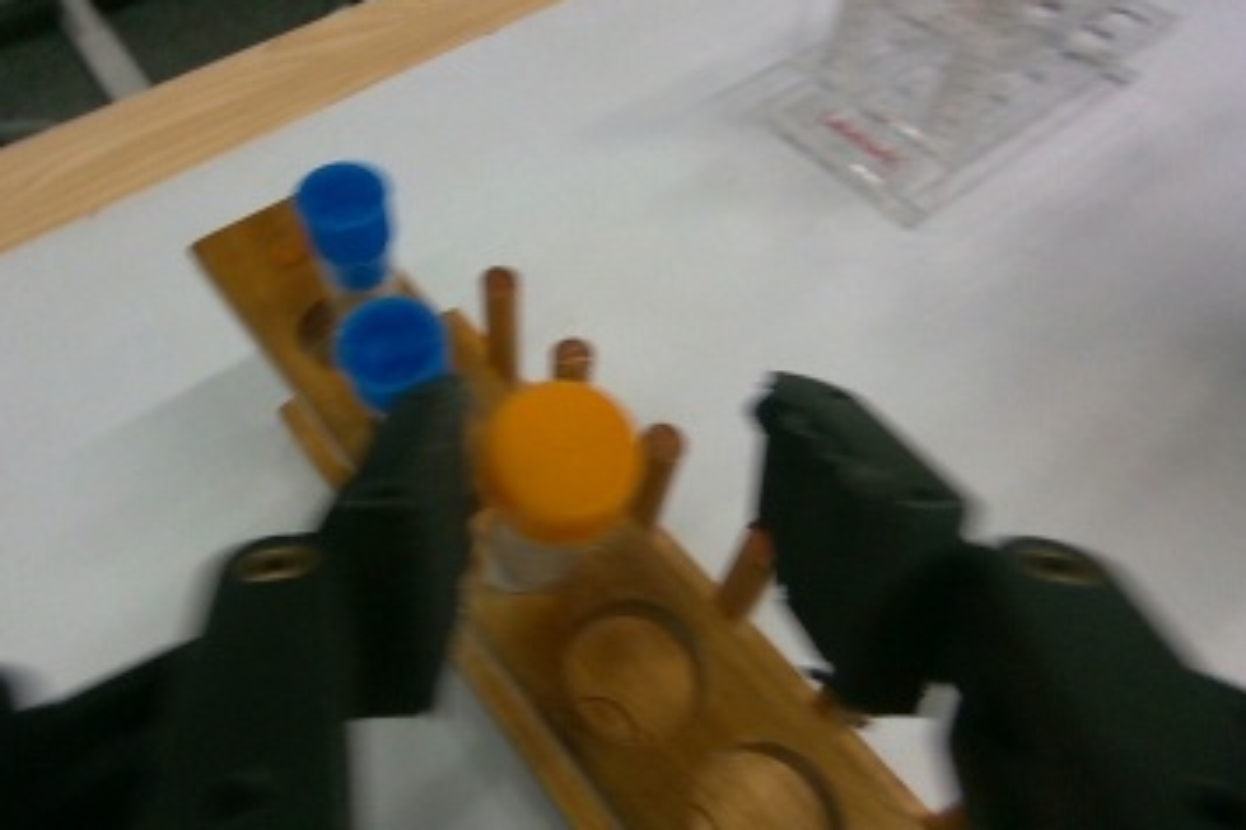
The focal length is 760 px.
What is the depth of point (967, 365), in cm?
26.1
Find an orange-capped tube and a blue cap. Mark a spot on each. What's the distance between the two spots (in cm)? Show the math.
Orange-capped tube: pixel (558, 460), depth ≈ 9.9 cm
Blue cap: pixel (390, 337), depth ≈ 11.4 cm
Gap across the image ≈ 3.0 cm
Depth gap = 11.4 − 9.9 = 1.5 cm
Straight-line distance = √(gap across the image² + depth gap²) = √(3.0² + 1.5²) = 3.4 cm
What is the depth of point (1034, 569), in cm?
6.7
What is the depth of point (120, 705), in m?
0.064
